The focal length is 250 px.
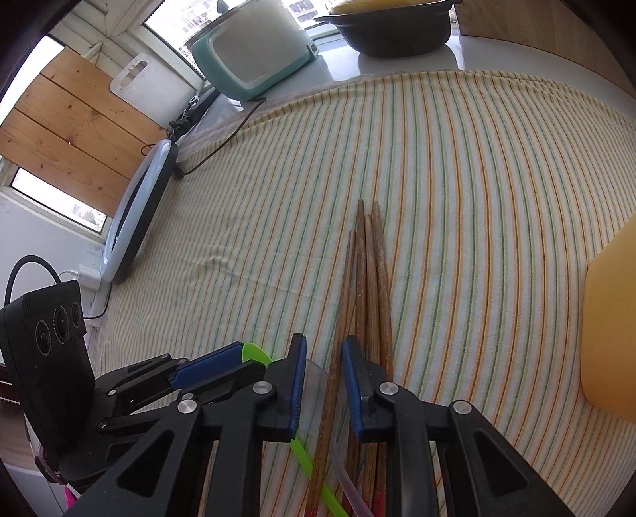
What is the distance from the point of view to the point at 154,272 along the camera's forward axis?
0.819ft

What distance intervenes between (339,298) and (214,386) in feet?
0.289

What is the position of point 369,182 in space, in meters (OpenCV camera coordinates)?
(0.035, -0.052, 0.160)

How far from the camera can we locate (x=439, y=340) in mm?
109

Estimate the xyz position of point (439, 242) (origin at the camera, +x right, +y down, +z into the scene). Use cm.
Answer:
(6.8, -1.0, 12.6)

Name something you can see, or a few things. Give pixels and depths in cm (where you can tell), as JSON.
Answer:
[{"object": "ring light", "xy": [138, 214]}, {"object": "clear spoon", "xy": [318, 382]}, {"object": "teal cooker", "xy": [254, 51]}, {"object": "chopsticks", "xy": [367, 278], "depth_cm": 13.5}]

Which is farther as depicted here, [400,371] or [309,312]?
[309,312]

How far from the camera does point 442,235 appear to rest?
12.7cm

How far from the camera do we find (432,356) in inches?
4.24

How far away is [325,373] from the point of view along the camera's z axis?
12.7 centimetres

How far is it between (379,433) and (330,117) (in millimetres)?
236

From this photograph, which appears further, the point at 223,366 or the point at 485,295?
the point at 223,366

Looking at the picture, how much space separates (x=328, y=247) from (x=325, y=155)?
83mm

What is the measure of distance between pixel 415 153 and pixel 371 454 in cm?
19.0

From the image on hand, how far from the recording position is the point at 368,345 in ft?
0.397

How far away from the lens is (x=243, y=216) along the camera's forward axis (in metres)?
0.203

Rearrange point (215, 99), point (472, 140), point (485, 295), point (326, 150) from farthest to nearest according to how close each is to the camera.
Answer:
point (215, 99) → point (326, 150) → point (472, 140) → point (485, 295)

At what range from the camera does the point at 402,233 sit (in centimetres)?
13.8
